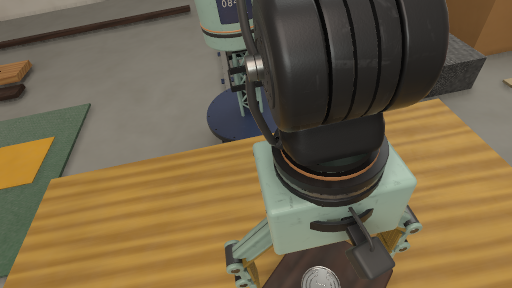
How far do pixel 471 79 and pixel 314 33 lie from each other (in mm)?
2083

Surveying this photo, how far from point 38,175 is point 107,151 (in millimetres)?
402

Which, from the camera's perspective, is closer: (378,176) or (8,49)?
(378,176)

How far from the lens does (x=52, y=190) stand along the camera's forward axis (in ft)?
2.842

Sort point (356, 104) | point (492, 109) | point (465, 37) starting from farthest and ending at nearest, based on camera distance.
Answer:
point (465, 37), point (492, 109), point (356, 104)

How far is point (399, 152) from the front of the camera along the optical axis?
31.38 inches

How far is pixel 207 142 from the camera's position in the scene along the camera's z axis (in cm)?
173.9

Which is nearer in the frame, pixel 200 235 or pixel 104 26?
pixel 200 235

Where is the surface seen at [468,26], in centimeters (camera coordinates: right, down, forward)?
(146.9, -81.2, 193.1)

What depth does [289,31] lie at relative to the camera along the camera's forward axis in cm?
12.4

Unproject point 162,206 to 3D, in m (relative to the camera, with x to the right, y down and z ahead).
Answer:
(-0.259, 0.173, 0.773)

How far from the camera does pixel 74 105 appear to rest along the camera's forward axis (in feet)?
7.313

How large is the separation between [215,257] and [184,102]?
5.196 ft

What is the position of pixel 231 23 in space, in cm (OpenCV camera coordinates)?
(-9.1, -44.7, 103.5)

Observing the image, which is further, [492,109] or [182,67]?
[182,67]

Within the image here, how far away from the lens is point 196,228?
712 millimetres

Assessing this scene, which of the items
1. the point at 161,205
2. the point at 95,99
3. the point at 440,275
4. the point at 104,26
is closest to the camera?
the point at 440,275

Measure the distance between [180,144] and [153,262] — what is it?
1.151 meters

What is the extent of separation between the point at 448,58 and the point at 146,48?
100.13 inches

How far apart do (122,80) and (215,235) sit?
215.4 cm

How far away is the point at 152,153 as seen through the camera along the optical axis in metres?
1.734

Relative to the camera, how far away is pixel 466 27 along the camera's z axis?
1.949 meters

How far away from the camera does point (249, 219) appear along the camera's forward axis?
0.711 metres
